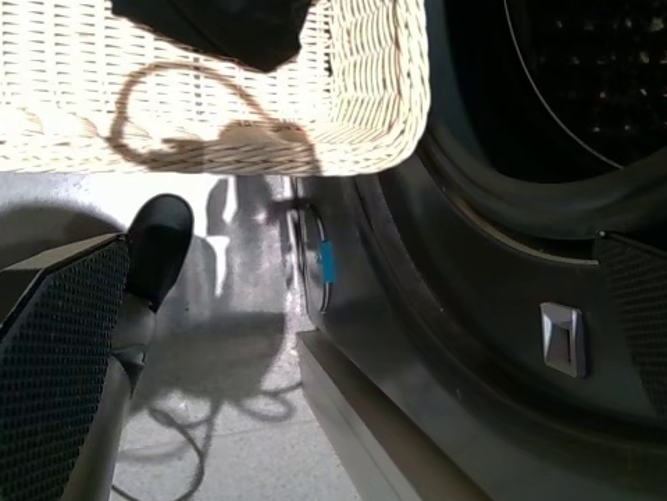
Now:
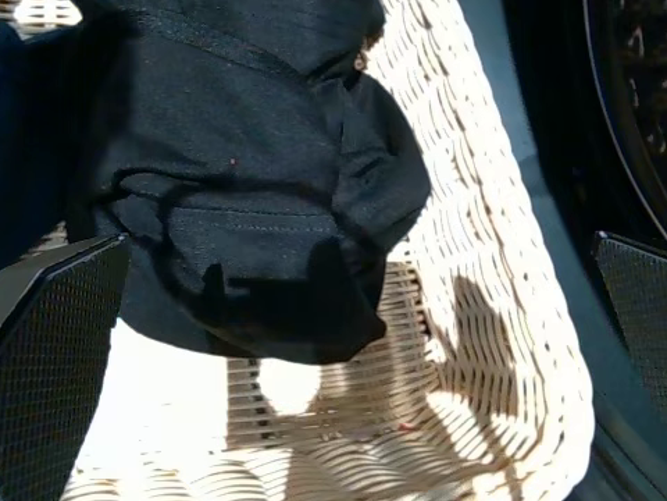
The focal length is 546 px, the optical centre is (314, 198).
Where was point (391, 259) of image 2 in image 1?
[313, 10]
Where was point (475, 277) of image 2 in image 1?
[372, 29]
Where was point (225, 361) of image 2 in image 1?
[176, 52]
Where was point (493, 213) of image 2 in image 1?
out of view
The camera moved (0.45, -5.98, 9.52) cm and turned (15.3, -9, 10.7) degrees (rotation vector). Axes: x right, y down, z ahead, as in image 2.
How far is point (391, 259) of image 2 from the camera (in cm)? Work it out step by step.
Match in image 1: (313, 10)
Lens distortion: small
Without the rotation = (313, 10) rotated by (-15.3, 9, -10.7) degrees = (377, 157)
Disparity in y = 157 - 259 = -102 px
Pixels from centre = 157 - 198 = -41 px
Depth = (focal length · move down - pixels from centre · move ahead) / disparity = (546 · (-5.98) - (-41) · 9.52) / (-102) = (-3265.08 - (-390.32)) / (-102) = -2874.76 / (-102) = 28.2 cm
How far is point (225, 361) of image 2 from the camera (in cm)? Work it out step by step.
Match in image 1: (176, 52)
Lens distortion: small
Without the rotation = (176, 52) rotated by (-15.3, 9, -10.7) degrees = (257, 221)
Disparity in y = 221 - 361 = -140 px
Pixels from centre = 221 - 198 = 23 px
Depth = (focal length · move down - pixels from centre · move ahead) / disparity = (546 · (-5.98) - 23 · 9.52) / (-140) = (-3265.08 - 218.96) / (-140) = -3484.04 / (-140) = 24.9 cm
